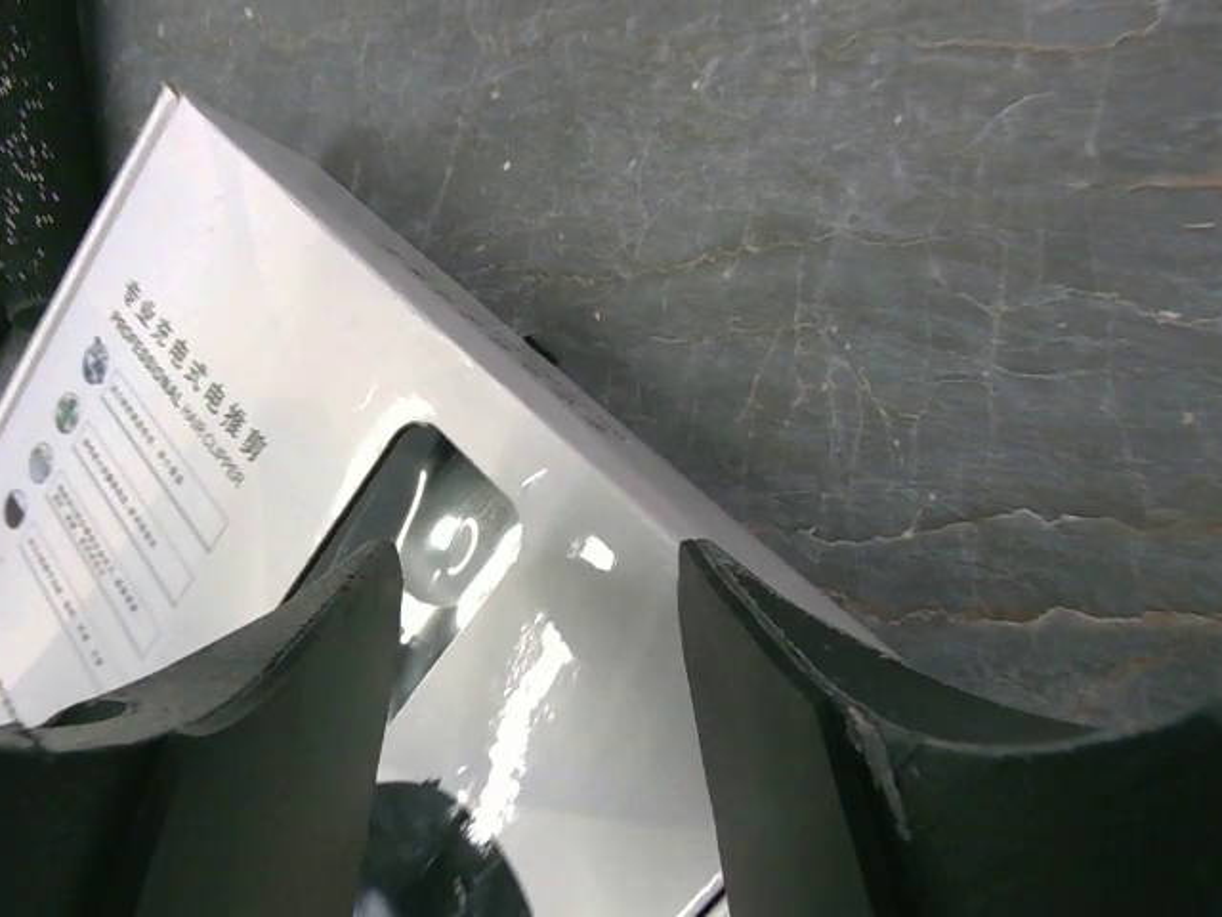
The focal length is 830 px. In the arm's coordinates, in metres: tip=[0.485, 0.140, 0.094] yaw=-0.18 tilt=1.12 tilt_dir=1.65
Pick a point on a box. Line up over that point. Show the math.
Box: pixel (266, 363)
Going straight down, the gripper lands at: (585, 561)
Gap right in the picture ≈ -0.093 m
Gap up in the picture ≈ 0.055 m
Picture right, in the arm's axes = (cos(yaw), sin(yaw)) = (cos(-0.18), sin(-0.18)) = (0.984, -0.179)
Picture up, in the arm's axes = (-sin(yaw), cos(yaw)) = (0.179, 0.984)
Move = gap right · picture right + gap up · picture up = -0.093 · (0.984, -0.179) + 0.055 · (0.179, 0.984) = (-0.082, 0.071) m
Target = tip + move = (0.485, 0.140) + (-0.082, 0.071) = (0.403, 0.211) m
Length of the move = √((-0.082)² + 0.071²) = 0.108 m
Lined up already (within 0.02 m)? 0.108 ≥ 0.02, so no
